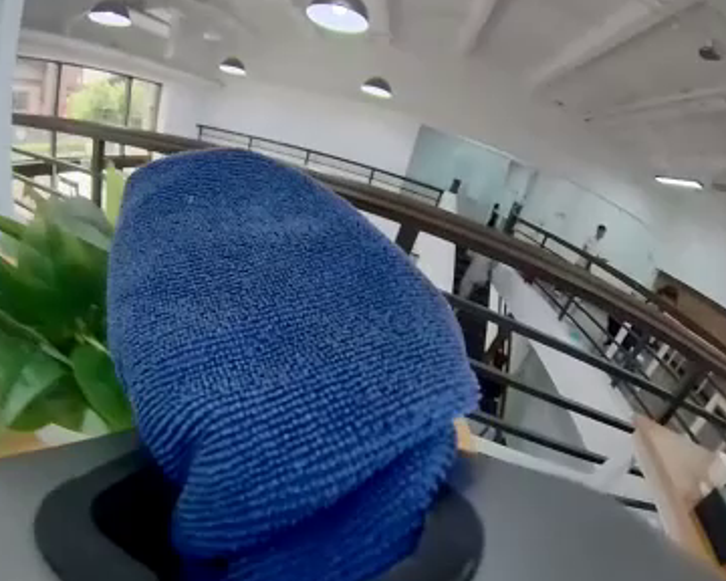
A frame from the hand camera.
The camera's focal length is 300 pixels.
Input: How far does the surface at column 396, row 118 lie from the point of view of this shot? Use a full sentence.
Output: The surface at column 396, row 118 sits 202.4 in from the camera.
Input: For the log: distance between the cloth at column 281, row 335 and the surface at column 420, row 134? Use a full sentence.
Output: Measured point to point, the cloth at column 281, row 335 and the surface at column 420, row 134 are 234.9 in apart.
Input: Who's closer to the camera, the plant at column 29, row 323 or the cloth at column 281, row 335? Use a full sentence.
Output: In this photo, of the plant at column 29, row 323 and the cloth at column 281, row 335, the one closer to the camera is the cloth.
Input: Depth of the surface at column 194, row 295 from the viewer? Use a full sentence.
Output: The surface at column 194, row 295 has a depth from the camera of 2.7 in.
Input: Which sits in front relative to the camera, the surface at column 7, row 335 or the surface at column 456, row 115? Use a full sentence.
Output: Weighing the surface at column 7, row 335 against the surface at column 456, row 115 for camera distance, the nearer is the surface at column 7, row 335.
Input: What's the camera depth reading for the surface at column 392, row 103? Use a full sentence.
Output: The camera sees the surface at column 392, row 103 at a depth of 197.8 in.
